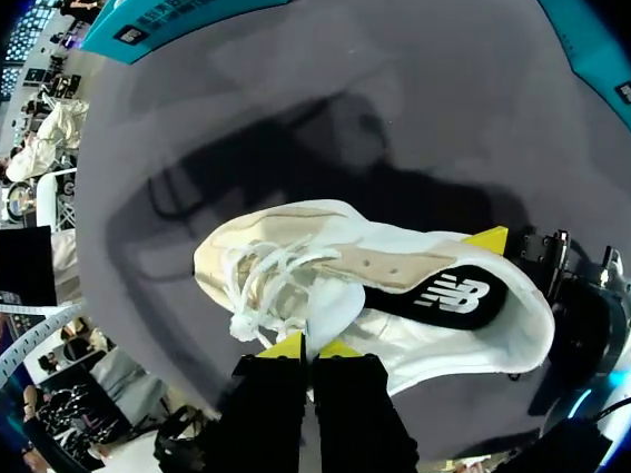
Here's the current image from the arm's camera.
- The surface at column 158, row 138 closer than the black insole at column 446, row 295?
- No.
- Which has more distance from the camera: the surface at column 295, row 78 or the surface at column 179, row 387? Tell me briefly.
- The surface at column 179, row 387.
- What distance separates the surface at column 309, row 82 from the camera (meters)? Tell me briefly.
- Roughly 0.200 m from the viewpoint.
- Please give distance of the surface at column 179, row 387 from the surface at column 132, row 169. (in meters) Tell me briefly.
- Roughly 0.399 m in a straight line.
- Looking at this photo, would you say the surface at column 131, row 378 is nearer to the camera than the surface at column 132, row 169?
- No.
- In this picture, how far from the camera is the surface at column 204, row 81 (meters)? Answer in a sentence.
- It's 0.228 m away.
